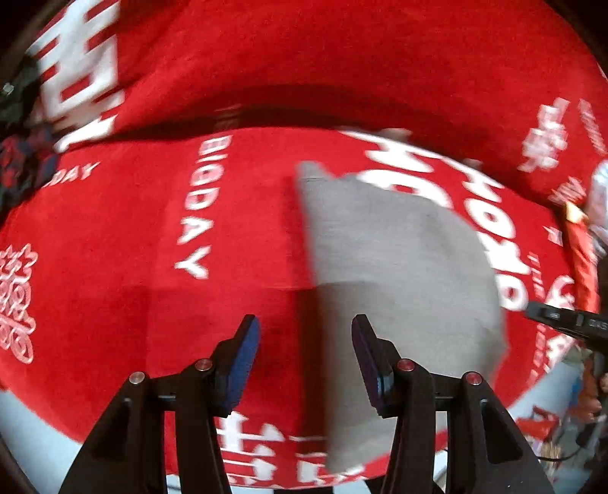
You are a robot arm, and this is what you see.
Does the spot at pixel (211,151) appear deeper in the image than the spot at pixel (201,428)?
yes
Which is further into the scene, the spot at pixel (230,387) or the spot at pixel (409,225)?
the spot at pixel (409,225)
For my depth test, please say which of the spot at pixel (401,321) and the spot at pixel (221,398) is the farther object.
the spot at pixel (401,321)
